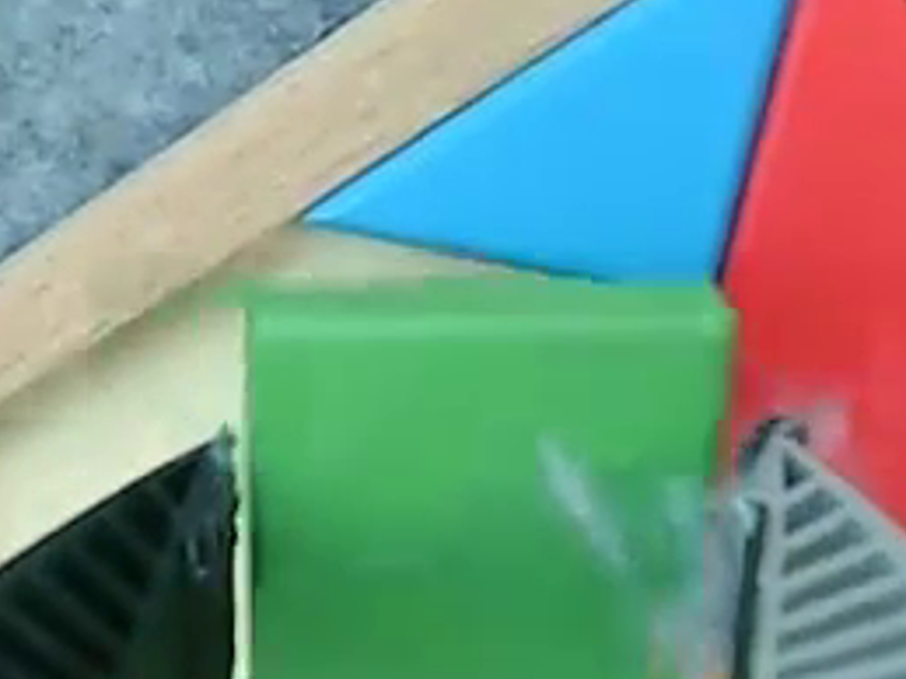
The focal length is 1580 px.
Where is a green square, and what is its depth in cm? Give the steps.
Position in the image: (477, 453)
Edge pixels: (246, 487), (704, 494)
Apparent size = √((704 - 246)² + (494 - 487)²) = 458 px
Actual size ≈ 3.6 cm
Depth = focal length × actual size / apparent size = 1580 × 3.6 / 458 = 12.4 cm
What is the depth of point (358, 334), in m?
0.121
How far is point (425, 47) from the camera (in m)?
0.126
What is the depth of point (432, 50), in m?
0.126
